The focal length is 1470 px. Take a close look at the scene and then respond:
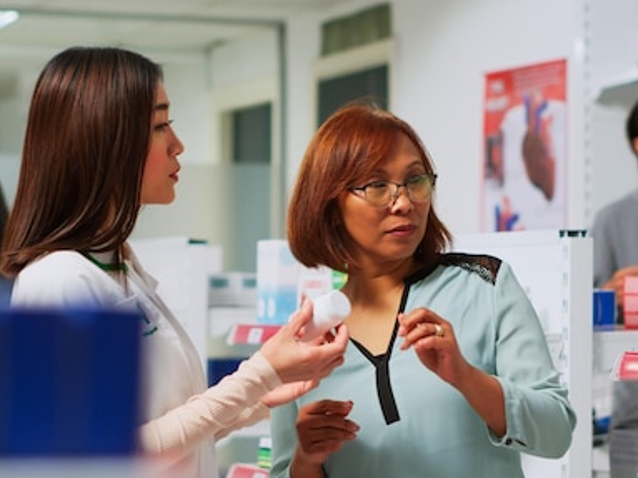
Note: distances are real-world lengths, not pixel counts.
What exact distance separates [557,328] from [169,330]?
1.32 m

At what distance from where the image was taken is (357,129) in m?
2.20

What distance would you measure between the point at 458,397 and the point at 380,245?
0.84ft

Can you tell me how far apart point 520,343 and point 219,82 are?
23.0ft

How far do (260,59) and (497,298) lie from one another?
22.2 feet

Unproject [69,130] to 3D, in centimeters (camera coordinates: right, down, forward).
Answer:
(-33, -14, 192)

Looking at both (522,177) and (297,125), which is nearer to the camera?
(522,177)

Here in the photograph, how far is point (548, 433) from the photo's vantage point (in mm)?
2061

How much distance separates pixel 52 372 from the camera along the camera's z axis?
35.3 inches

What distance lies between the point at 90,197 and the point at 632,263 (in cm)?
362

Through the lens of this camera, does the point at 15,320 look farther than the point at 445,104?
No

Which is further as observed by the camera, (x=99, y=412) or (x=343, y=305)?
(x=343, y=305)

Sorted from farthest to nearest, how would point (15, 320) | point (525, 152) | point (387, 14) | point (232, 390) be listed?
point (387, 14)
point (525, 152)
point (232, 390)
point (15, 320)

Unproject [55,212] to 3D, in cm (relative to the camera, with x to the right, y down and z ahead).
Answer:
(-35, -4, 193)

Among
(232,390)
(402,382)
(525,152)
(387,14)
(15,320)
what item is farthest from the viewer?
(387,14)

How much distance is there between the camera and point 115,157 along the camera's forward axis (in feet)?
6.29

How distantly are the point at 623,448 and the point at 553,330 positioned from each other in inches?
23.3

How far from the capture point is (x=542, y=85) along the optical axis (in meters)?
6.28

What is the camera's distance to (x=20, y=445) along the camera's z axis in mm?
891

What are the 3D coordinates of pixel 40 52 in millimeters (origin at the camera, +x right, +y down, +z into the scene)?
(-1614, -1082, 8511)

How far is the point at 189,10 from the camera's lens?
27.3 ft

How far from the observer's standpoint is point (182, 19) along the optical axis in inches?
335

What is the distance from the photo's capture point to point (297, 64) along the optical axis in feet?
28.1
